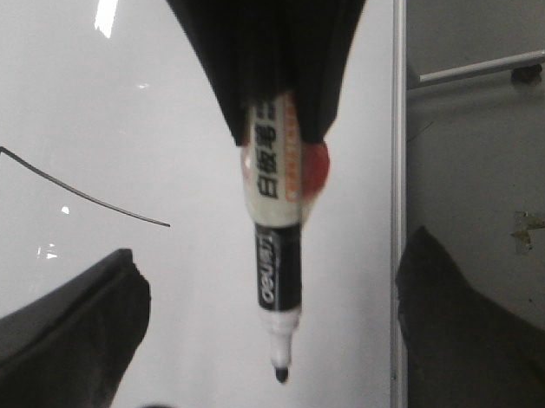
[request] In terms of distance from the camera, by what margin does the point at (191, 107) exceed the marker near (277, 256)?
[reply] around 214 millimeters
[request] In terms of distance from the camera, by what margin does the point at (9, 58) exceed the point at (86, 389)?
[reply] around 270 millimeters
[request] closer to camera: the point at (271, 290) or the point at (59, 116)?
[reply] the point at (271, 290)
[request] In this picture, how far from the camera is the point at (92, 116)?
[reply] around 346 millimeters
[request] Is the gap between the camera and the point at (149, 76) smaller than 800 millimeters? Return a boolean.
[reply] true
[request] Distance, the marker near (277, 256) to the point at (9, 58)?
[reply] around 347 millimeters
